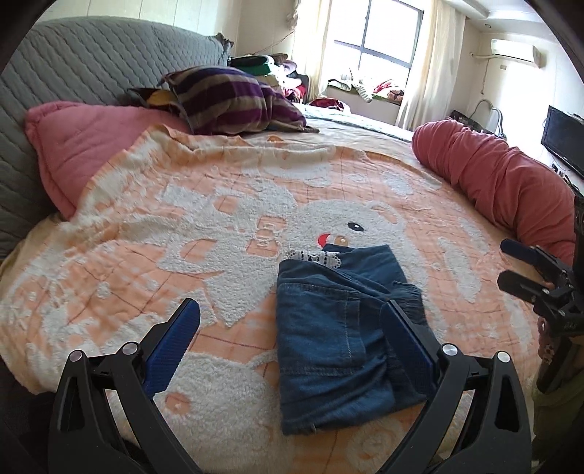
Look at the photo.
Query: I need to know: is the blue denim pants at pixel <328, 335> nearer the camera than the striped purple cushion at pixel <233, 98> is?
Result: Yep
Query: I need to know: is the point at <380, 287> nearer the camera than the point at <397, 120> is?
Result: Yep
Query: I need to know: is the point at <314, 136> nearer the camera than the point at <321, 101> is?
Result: Yep
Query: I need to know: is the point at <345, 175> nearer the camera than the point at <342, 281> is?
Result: Nope
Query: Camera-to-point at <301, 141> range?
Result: Its depth is about 756 millimetres.
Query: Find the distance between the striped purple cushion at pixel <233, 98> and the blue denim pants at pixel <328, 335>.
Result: I get 710 millimetres.
